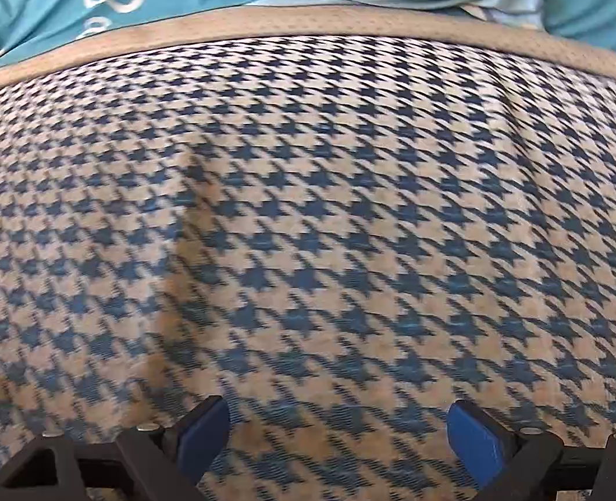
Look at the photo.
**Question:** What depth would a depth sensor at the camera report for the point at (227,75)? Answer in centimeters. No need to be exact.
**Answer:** 34

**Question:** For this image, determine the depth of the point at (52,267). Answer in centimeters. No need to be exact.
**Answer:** 23

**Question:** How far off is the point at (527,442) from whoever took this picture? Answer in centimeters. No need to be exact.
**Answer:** 8

